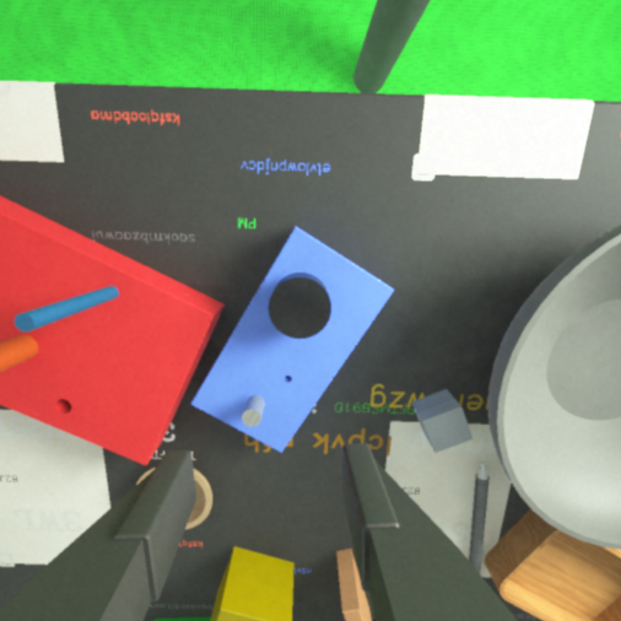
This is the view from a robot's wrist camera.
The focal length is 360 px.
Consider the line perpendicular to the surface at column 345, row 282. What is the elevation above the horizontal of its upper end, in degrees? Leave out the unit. 90
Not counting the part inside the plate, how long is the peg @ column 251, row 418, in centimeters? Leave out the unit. 2
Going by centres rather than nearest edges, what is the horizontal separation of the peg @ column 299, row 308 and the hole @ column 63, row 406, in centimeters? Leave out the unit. 15
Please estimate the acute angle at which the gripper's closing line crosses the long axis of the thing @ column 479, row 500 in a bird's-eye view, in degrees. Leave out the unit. 88
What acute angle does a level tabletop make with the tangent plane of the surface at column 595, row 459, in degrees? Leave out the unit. 28
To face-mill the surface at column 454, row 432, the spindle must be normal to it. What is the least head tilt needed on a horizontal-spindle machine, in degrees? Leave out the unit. 90
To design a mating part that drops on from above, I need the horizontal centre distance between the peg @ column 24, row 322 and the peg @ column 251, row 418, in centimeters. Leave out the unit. 10
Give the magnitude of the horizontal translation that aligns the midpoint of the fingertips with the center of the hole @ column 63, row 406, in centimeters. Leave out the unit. 13
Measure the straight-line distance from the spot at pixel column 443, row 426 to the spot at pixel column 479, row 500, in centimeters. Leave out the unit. 8
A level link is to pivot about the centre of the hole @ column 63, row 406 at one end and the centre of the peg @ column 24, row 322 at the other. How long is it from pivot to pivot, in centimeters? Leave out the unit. 8
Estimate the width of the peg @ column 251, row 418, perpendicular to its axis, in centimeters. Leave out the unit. 1
